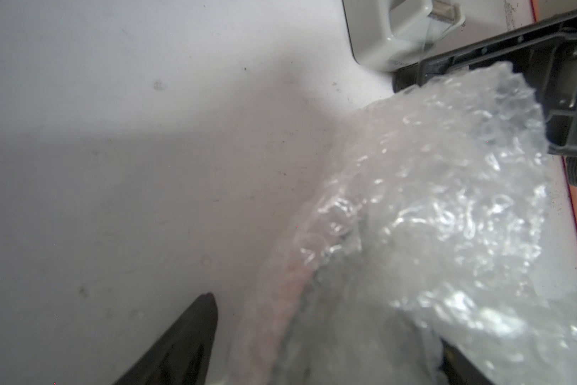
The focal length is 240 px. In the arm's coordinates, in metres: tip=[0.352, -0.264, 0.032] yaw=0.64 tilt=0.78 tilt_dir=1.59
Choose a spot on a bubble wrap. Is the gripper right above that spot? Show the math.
Bubble wrap: pixel (392, 296)
Where the gripper would land: (279, 290)
Gap right in the image ≈ 0.010 m
Gap up in the image ≈ 0.012 m, ignoring height (the point only appears below the landing spot because of the viewpoint)
Image right, in the arm's axes = (cos(yaw), sin(yaw)) = (cos(0.64), sin(0.64)) = (0.802, 0.597)
Image up, in the arm's axes = (-sin(yaw), cos(yaw)) = (-0.597, 0.802)
Move = gap right · image right + gap up · image up = 0.010 · (0.802, 0.597) + 0.012 · (-0.597, 0.802) = (0.001, 0.016) m
Target = tip + move = (0.352, -0.264) + (0.001, 0.016) = (0.353, -0.248) m
Length of the move = √(0.001² + 0.016²) = 0.016 m
Lined up (within 0.02 m)? 0.016 < 0.02, so yes
